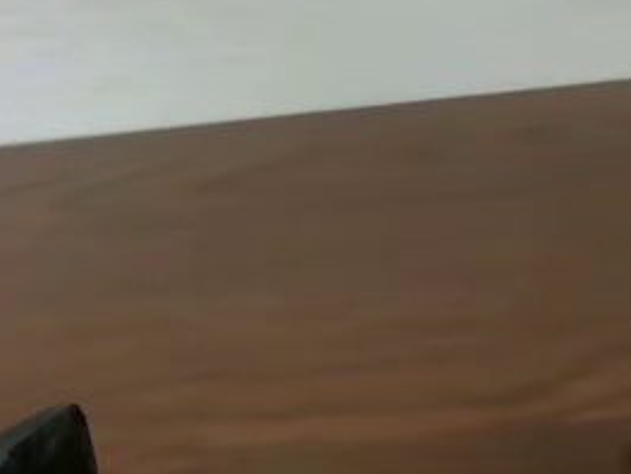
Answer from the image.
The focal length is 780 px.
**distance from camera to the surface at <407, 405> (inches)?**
13.5

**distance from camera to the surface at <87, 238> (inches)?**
20.4

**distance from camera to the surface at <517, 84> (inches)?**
22.1

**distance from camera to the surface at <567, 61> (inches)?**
21.5

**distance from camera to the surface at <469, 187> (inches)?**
19.1

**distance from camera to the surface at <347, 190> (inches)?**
20.1

